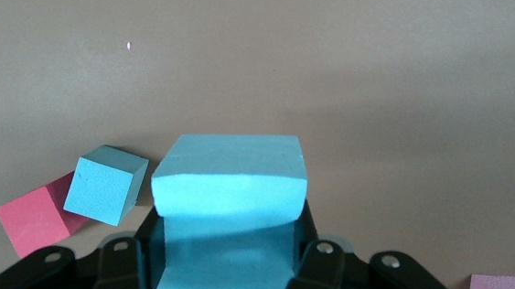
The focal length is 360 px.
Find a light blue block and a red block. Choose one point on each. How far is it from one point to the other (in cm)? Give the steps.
Light blue block: at (230, 230), depth ~ 13.9 cm
Red block: at (32, 222), depth ~ 36.9 cm
Gap across the image ~ 23.8 cm
Depth gap = 36.9 - 13.9 = 23.0 cm
Total distance = sqrt(gap across the image**2 + depth gap**2) = sqrt(23.8**2 + 23.0**2) = 33.1 cm
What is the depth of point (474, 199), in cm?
43.7
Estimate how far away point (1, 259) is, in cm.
43.0
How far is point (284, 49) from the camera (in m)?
0.42
